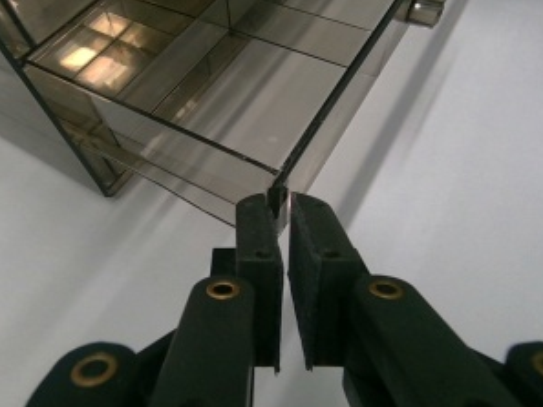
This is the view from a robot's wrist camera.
**Question:** Would you say the spot at (452,303) lies more than 70 millimetres from where the camera is? Write 1 for yes and 0 for no.
**Answer:** 1

**Question:** Give me the difference in range between the drawer at (216,104) and the spot at (542,336), the first being farther. [millimetres] No need to be exact.
**Answer:** approximately 57 millimetres

**Question:** Out of the spot at (383,79) and the spot at (359,168), which one is the farther away?
**Answer:** the spot at (383,79)

**Question:** is the spot at (143,276) more distant from the lens than the spot at (205,117)
Write 1 for yes and 0 for no.
**Answer:** 0

**Question:** Give me the range from the camera to the spot at (445,134). [millimetres] No need to be exact.
**Answer:** approximately 187 millimetres

**Question:** Now find how far the spot at (542,336) is from the drawer at (216,104). [millimetres] No need to be exact.
**Answer:** approximately 163 millimetres

